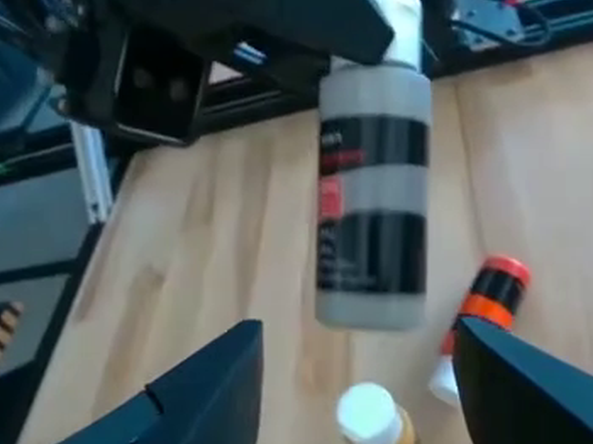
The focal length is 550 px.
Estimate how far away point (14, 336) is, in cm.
180.7
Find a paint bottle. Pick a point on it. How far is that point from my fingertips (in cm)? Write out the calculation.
Where the fingertips would meet: at (372, 347), depth ~ 10.9 cm
Paint bottle: at (373, 95), depth ~ 15.7 cm
Ahead = object depth - fingertip depth = 15.7 - 10.9 = 4.8 cm
Right of the fingertips ~ 0.5 cm
Down from the fingertips ~ -6.3 cm
Total distance = sqrt(ahead**2 + right**2 + down**2) = sqrt(4.8**2 + 0.5**2 + (-6.3)**2) = 7.9 cm
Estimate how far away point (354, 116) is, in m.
0.158
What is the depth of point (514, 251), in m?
0.400
